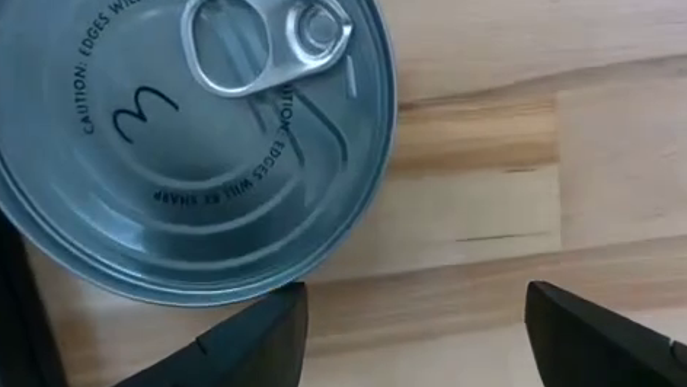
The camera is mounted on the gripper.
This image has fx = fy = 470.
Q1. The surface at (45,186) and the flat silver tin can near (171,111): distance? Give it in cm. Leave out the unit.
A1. 3

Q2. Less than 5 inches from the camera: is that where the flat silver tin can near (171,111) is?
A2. yep

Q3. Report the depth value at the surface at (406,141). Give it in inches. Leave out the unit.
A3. 5

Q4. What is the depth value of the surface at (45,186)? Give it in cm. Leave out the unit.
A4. 10

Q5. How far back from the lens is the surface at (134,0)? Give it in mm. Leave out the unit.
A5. 94

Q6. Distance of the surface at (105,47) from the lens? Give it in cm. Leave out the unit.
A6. 10

